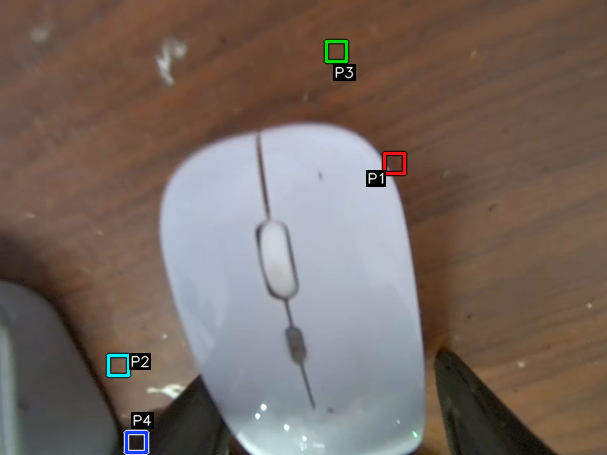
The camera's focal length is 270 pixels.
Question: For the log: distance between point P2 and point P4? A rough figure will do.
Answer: Best guess: 5 centimetres.

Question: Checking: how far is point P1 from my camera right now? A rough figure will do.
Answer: Maybe 7 centimetres.

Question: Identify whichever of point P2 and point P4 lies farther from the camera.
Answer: Point P2 is more distant.

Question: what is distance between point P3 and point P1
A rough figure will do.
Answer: I get 3 centimetres.

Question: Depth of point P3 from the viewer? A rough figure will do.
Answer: Point P3 sits about 6 centimetres away.

